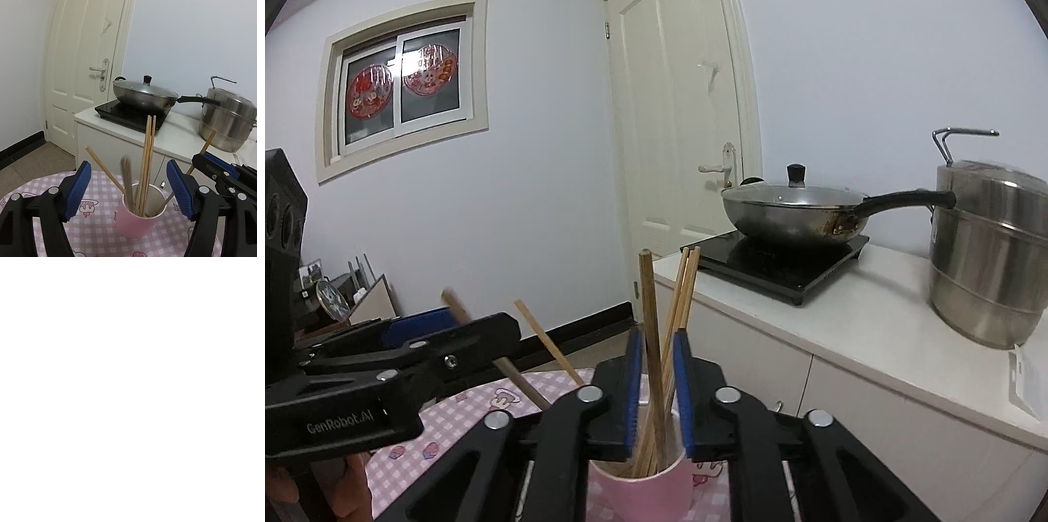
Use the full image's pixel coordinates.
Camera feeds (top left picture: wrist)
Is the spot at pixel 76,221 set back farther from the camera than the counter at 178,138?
No.
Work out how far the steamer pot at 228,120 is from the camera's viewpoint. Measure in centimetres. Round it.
About 46 centimetres.
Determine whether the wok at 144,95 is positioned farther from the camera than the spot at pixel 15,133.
No.
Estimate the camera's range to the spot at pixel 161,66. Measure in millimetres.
Looks like 814 millimetres.
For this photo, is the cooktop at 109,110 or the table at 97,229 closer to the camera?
Looks like the table.
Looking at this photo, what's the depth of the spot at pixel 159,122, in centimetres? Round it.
Roughly 55 centimetres.
